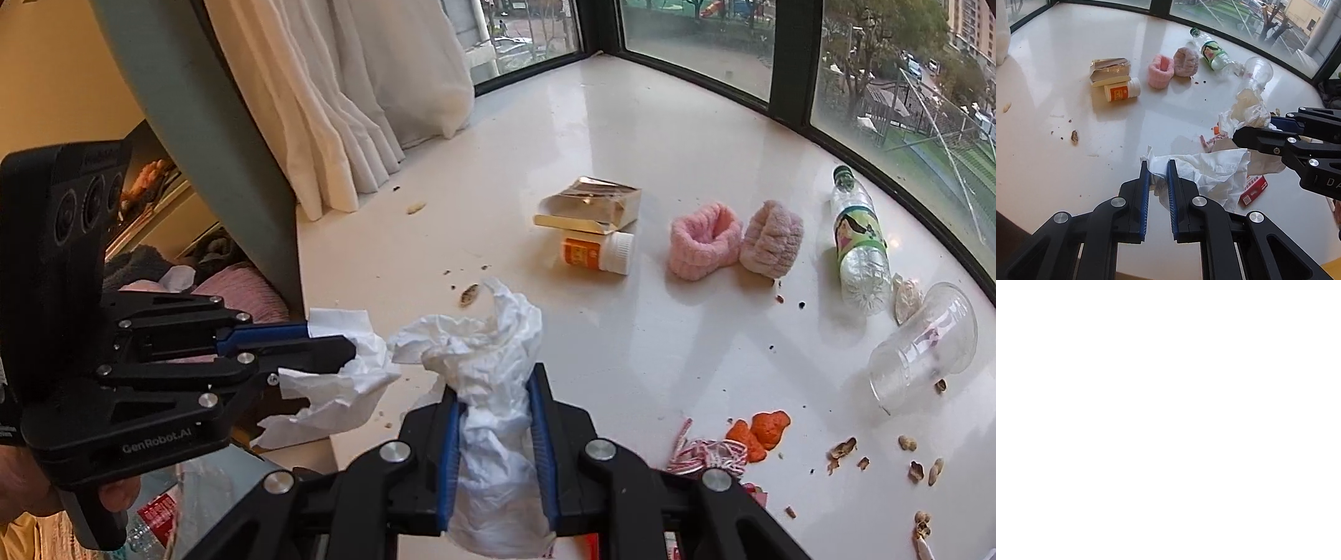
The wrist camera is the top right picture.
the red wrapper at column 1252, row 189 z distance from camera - 32.4 cm.
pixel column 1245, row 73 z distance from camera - 48.3 cm.
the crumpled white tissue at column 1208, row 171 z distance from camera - 12.8 cm.
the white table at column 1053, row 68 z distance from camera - 37.5 cm.
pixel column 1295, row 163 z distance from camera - 10.1 cm.
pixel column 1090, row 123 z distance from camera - 32.7 cm.
